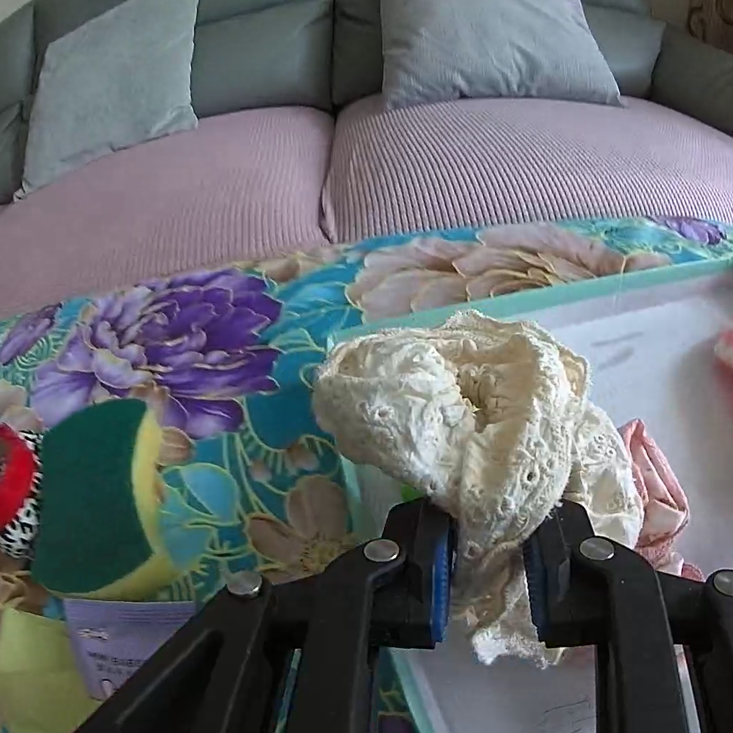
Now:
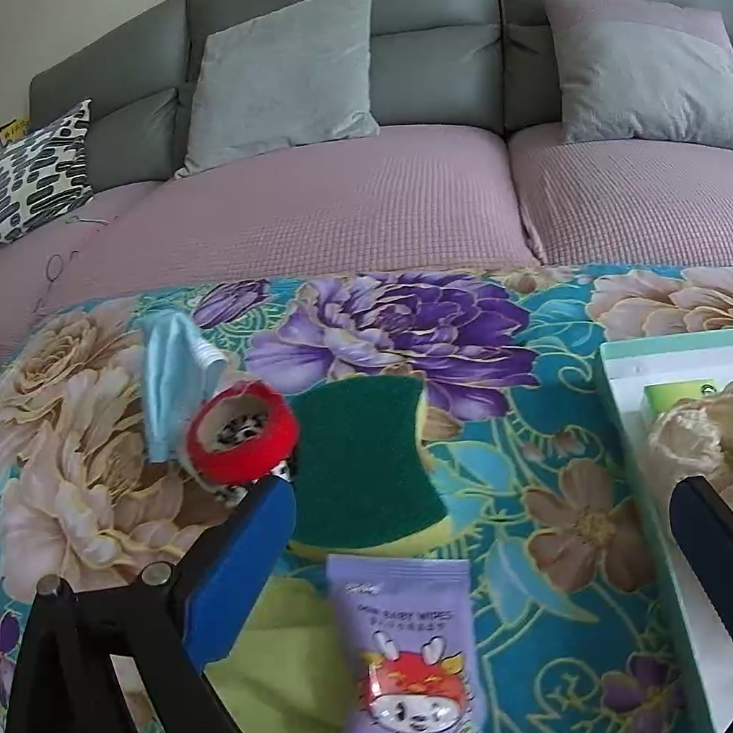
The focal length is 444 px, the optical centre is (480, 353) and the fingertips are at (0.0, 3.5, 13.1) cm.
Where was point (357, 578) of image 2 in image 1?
[88, 623]
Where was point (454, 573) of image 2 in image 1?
[177, 616]
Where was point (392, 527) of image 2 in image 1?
[114, 567]
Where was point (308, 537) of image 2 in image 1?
[49, 582]
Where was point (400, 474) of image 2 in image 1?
[121, 509]
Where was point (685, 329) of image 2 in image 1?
[465, 299]
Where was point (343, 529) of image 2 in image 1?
[75, 572]
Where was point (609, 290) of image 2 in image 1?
[379, 265]
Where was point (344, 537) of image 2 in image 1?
[77, 581]
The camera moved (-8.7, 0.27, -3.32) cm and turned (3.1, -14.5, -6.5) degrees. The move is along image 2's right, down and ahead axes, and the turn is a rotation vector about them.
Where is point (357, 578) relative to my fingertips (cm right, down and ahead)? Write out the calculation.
Same point in image 1: (88, 623)
Lens distortion: too large to triangulate
Estimated depth ≈ 16.2 cm
Right of the camera ≈ -5.1 cm
Down from the camera ≈ 9.3 cm
From the fingertips = (right, down, depth) - fingertips = (-5.1, 9.3, 16.2) - (0.0, 3.5, 13.1) = (-5.1, 5.8, 3.1) cm
Would closing now pinch that exact spot? no
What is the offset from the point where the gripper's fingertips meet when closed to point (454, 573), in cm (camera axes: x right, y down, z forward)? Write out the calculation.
Same point in image 1: (177, 616)
Lens distortion: too large to triangulate
Estimated depth ≈ 17.8 cm
Right of the camera ≈ -1.1 cm
Down from the camera ≈ 9.7 cm
From the fingertips = (right, down, depth) - fingertips = (-1.1, 9.7, 17.8) - (0.0, 3.5, 13.1) = (-1.1, 6.2, 4.7) cm
Would closing now pinch that exact spot? no
